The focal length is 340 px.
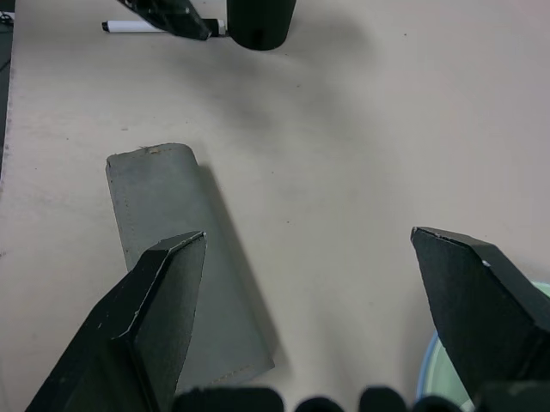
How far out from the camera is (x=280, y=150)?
0.261 metres

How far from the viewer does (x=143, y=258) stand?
0.077 metres

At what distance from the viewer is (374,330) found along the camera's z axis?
199 mm

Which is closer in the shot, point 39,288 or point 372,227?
point 39,288

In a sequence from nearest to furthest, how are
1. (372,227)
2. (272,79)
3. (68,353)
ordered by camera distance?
(68,353), (372,227), (272,79)

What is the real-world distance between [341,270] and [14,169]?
0.228 meters

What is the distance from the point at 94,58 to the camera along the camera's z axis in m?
0.283

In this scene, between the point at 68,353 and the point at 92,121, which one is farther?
the point at 92,121

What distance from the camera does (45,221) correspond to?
20.9 centimetres

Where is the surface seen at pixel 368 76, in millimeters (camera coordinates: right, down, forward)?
(94, -127, 329)

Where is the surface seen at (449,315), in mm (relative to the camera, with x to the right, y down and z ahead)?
(44, 27, 82)

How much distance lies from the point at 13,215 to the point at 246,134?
6.48 inches

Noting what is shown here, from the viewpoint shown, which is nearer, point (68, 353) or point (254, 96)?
point (68, 353)

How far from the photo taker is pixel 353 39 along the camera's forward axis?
35.2cm

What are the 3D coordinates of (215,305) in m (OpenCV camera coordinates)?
(-0.030, 0.052, 0.177)

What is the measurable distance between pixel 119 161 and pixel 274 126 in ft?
0.401

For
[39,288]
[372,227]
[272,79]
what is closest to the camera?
[39,288]

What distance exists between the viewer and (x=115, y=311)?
6.3 centimetres

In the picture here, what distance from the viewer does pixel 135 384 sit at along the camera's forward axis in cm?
6.2

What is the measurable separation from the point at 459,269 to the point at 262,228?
0.507ft

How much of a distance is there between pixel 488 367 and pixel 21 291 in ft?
0.719

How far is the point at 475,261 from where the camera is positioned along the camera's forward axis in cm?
7.3

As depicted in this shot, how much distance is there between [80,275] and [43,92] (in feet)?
0.520
